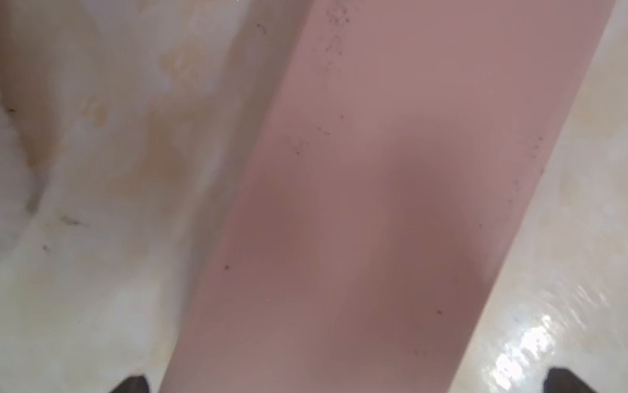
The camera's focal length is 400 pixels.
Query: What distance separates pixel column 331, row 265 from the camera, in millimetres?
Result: approx. 105 millimetres
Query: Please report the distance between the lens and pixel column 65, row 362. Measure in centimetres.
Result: approx. 14.1 centimetres
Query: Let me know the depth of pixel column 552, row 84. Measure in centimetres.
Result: approx. 10.1 centimetres
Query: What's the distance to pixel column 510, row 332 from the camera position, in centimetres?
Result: approx. 13.2 centimetres
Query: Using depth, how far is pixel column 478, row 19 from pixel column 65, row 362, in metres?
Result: approx. 0.160 metres
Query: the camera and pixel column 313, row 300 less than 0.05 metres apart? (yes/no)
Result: no
